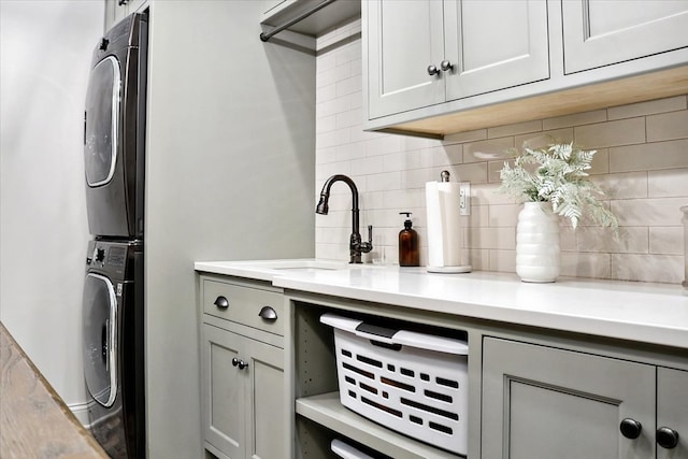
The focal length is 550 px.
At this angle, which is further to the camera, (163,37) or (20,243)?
(20,243)

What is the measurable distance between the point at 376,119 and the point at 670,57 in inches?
37.3

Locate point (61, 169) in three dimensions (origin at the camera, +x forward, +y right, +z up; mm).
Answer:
(2975, -1540, 328)

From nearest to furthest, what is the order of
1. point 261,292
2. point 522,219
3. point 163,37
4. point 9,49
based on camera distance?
point 522,219, point 261,292, point 163,37, point 9,49

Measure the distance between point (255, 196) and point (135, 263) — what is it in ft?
2.10

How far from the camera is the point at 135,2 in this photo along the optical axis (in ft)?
8.63

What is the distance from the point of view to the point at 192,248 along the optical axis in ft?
8.05

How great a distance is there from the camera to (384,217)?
2432 millimetres

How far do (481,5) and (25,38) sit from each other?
2.50 metres

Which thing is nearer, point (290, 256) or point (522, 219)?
point (522, 219)

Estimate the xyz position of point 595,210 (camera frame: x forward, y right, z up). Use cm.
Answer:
(149, 69, 5)

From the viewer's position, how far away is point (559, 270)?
1.57 m

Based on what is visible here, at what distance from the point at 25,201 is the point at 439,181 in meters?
2.18

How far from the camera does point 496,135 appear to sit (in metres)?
1.94

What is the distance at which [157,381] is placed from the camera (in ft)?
7.68

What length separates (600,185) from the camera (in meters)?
1.64

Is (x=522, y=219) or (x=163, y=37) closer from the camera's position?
(x=522, y=219)

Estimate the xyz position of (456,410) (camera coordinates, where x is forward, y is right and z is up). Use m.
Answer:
(1.31, 0.27, -0.43)

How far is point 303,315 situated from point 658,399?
1137 millimetres

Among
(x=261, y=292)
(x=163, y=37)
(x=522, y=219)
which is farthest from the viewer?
(x=163, y=37)

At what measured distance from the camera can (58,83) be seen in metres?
2.98

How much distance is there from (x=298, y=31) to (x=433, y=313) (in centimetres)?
199

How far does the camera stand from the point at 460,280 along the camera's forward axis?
166 cm
